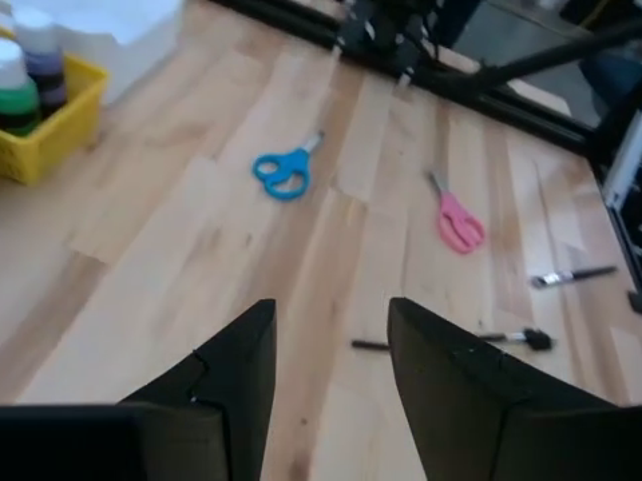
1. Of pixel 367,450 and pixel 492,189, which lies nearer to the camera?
Pixel 367,450
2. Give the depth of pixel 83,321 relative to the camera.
~276 mm
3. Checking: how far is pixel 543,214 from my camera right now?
~536 mm
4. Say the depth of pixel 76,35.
~339 mm
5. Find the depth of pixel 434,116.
~608 mm
